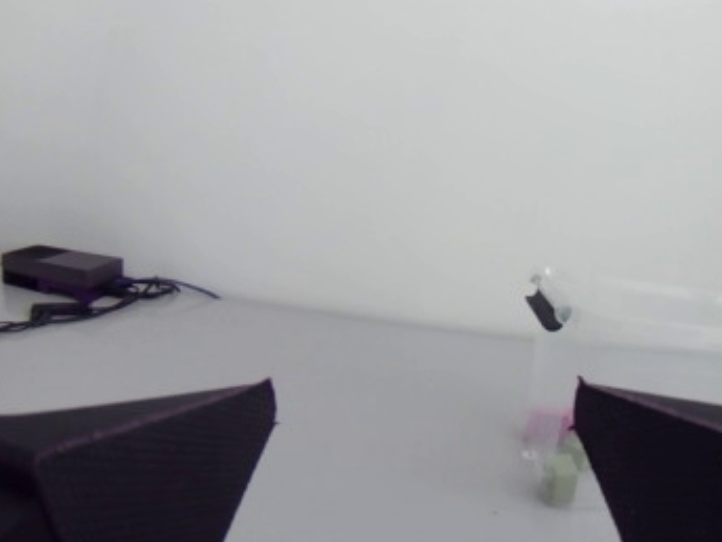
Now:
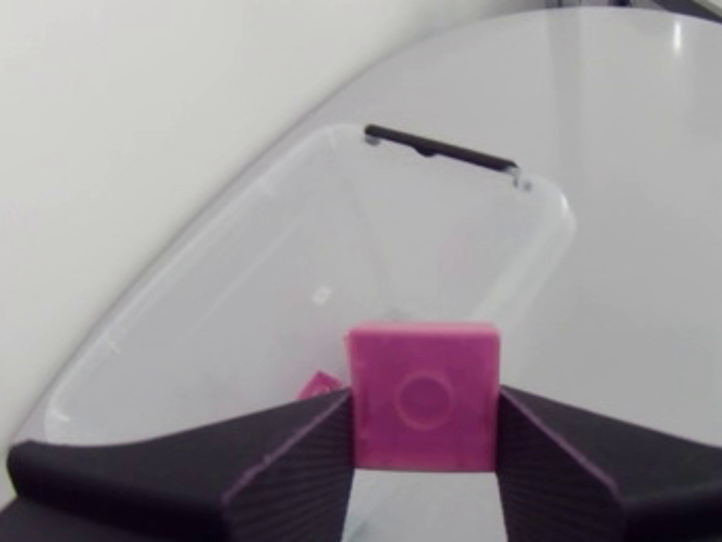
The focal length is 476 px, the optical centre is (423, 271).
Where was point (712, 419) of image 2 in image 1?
hidden
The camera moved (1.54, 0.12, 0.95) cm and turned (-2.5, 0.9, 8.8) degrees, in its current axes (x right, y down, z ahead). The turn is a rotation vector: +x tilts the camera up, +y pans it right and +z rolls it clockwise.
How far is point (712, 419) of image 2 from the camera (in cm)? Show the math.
Match in image 1: hidden, so can't triangulate
Depth by eye ≈ 29.0 cm
